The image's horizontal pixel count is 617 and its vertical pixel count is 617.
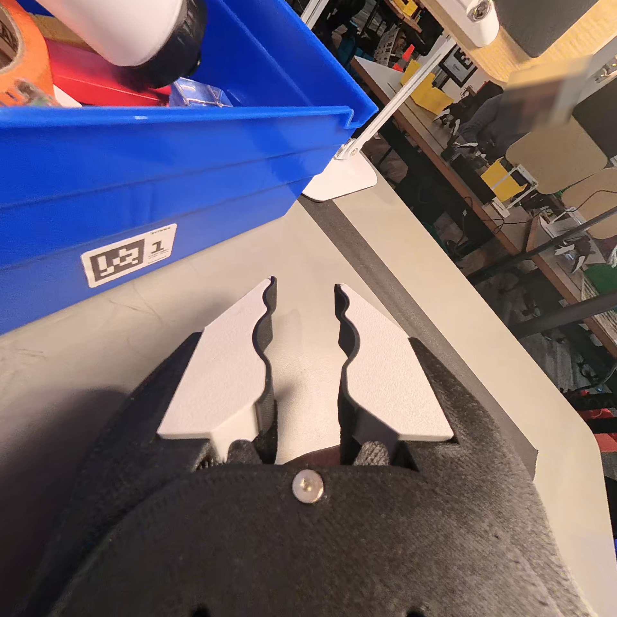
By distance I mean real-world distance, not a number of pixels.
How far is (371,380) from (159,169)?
9.5 cm

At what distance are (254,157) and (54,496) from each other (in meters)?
0.156

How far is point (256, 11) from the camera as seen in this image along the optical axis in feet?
0.539

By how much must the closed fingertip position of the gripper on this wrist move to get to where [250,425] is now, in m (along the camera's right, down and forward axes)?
(-0.014, 0.047, -0.083)

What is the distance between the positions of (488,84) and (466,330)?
2044 millimetres

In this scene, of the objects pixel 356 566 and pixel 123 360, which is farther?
pixel 123 360

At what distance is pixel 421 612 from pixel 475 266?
2.776 metres

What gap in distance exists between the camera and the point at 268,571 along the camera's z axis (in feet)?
0.132

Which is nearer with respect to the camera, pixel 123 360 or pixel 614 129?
pixel 123 360

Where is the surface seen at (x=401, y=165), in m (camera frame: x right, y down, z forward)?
(1.048, -1.606, 2.905)

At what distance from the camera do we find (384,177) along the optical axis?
2.516 meters

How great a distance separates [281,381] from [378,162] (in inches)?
115.86

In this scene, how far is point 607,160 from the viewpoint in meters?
1.084

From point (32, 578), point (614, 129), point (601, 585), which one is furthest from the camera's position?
point (614, 129)

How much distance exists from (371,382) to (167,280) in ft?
0.436

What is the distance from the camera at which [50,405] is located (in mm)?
106

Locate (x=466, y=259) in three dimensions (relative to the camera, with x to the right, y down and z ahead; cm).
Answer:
(144.9, -45.3, 237.9)

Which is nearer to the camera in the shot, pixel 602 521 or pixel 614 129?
pixel 602 521

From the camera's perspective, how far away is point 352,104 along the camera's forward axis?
0.524 ft

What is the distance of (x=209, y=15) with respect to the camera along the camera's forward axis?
181 mm

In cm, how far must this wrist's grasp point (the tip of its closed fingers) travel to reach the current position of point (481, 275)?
146.0

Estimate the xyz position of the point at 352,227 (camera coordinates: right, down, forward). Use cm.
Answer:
(4.7, -8.7, 27.6)

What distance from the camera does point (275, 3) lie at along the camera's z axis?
6.15 inches

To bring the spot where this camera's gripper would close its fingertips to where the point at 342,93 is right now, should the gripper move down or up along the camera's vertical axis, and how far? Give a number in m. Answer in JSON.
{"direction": "up", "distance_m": 0.117}

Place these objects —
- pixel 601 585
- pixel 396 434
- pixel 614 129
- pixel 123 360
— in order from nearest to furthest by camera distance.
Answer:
pixel 396 434 → pixel 123 360 → pixel 601 585 → pixel 614 129

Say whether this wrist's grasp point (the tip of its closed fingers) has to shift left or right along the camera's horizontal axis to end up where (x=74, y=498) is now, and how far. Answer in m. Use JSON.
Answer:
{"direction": "left", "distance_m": 0.045}

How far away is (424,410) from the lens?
70mm
